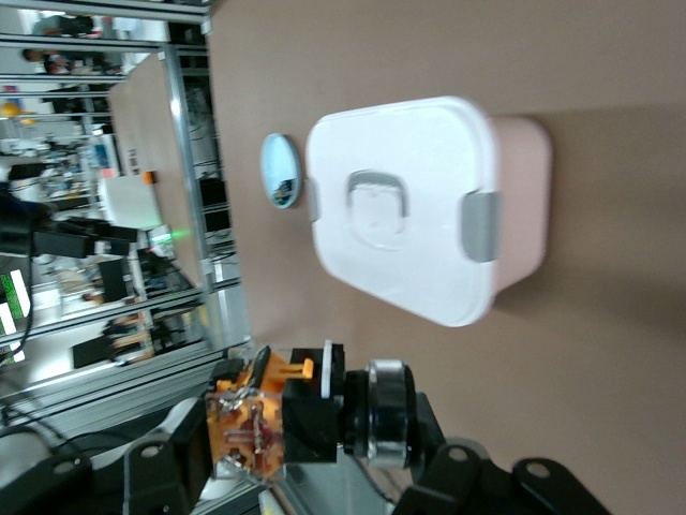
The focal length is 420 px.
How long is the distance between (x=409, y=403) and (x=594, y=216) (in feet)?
1.35

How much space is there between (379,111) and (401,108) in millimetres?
36

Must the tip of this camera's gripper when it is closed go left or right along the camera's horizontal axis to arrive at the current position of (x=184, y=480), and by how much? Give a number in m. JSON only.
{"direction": "left", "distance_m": 0.035}

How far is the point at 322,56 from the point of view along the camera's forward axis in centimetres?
81.0

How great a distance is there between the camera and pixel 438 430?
0.412 ft

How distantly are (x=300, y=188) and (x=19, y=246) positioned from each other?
0.62 metres

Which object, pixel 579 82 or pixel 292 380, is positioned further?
pixel 579 82

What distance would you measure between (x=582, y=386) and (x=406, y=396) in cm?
46.5

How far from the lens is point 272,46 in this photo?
97.0 centimetres

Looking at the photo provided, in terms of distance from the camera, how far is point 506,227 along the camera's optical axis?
1.398ft

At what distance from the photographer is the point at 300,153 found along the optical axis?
0.97 meters

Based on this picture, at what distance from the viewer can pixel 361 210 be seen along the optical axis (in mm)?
542

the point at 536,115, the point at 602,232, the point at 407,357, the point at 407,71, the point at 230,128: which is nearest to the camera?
the point at 602,232

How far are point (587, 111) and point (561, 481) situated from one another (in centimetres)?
43.9

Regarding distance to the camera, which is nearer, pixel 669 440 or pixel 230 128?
pixel 669 440

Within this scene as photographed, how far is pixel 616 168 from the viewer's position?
418 millimetres

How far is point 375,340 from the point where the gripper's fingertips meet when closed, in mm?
712

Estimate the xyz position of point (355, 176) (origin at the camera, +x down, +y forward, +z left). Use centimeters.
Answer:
(-10.7, 53.7, -1.3)

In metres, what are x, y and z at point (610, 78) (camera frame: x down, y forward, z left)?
(-0.178, 0.406, -0.262)

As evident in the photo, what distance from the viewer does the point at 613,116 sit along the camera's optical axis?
0.41 meters

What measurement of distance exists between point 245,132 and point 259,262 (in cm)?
40.3

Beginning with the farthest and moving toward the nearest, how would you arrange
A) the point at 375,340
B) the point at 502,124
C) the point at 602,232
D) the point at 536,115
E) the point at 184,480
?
the point at 375,340
the point at 536,115
the point at 602,232
the point at 502,124
the point at 184,480

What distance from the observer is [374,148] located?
491mm

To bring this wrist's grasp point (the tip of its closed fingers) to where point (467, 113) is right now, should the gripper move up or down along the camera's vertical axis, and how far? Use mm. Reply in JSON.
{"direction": "up", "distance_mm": 193}

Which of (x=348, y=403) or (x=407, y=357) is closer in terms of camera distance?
(x=348, y=403)

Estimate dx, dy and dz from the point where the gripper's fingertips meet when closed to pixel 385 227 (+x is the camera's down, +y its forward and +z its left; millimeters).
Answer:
(-98, 345, -59)

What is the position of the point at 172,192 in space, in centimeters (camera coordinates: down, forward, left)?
(-37.5, 232.3, 97.5)
